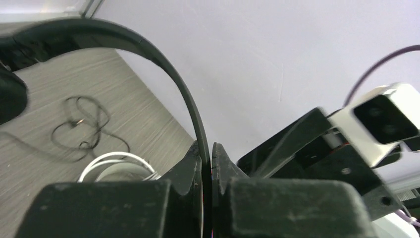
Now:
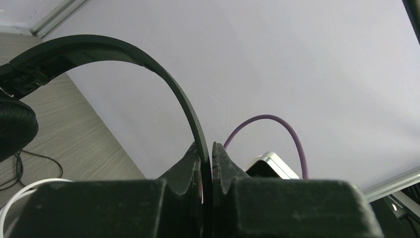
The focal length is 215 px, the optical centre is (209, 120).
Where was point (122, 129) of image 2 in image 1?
[171, 100]
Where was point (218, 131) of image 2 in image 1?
[269, 95]
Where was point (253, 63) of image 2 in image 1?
[309, 10]
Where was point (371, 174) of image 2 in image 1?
out of view
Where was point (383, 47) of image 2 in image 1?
out of view
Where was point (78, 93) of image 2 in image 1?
[128, 69]
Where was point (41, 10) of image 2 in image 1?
out of view
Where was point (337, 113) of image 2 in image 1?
out of view
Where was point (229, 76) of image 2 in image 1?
[279, 31]
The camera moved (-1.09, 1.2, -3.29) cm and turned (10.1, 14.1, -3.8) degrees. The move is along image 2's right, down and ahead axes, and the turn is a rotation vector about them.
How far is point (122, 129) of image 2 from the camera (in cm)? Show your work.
Same point in image 1: (171, 100)
Lens distortion: small
With the camera's turn undone = (171, 100) rotated by (-10.1, -14.1, 3.8) degrees = (113, 134)
Disparity in x = 113 - 122 = -9 px, too small to triangulate
Depth by eye ≈ 71.7 cm
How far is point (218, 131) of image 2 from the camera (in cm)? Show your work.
Same point in image 1: (269, 95)
Lens distortion: small
With the camera's turn undone = (269, 95) rotated by (-10.1, -14.1, 3.8) degrees = (215, 136)
Disparity in y = 136 - 131 = 5 px, too small to triangulate
Depth by eye ≈ 71.2 cm
